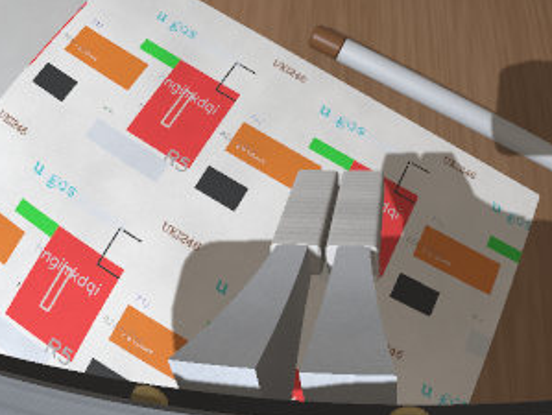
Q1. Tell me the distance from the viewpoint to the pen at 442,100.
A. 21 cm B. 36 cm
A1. A

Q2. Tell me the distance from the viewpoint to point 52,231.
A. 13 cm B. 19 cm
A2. B

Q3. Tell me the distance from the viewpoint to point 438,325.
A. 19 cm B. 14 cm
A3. A

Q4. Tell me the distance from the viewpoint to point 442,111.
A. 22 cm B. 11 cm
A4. A

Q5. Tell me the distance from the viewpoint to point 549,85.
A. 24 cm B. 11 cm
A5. A

